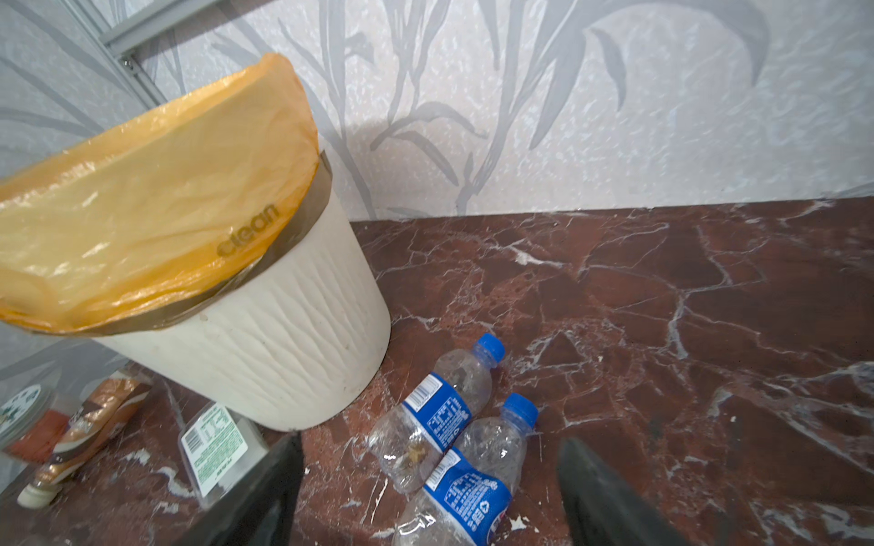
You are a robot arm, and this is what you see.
**Distance of the white label at (x=214, y=444) from the gripper fingertips? In centimeters, please. Digits only.**
36.0

**The distance from the gripper fingertips to the bottle at (x=417, y=431) is what? In centimeters, please. Digits only.**
19.0

